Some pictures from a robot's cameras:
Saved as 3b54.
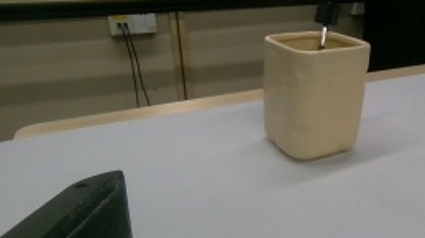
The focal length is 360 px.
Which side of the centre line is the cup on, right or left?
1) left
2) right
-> 2
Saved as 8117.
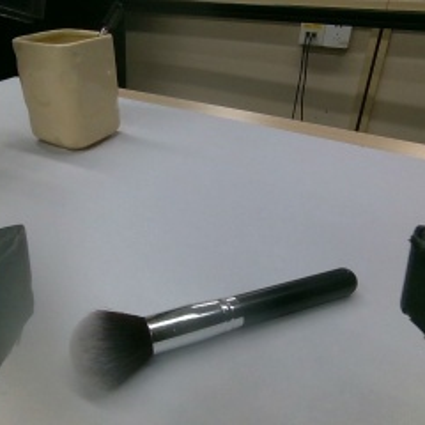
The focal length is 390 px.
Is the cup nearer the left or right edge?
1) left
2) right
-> 1
